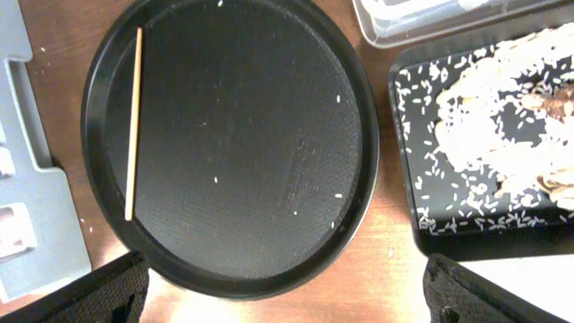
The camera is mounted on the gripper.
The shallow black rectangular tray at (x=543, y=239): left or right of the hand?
right
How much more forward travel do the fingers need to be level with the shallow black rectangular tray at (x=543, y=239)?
0.128 meters
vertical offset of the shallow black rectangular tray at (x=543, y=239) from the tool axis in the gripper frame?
down by 0.093 meters
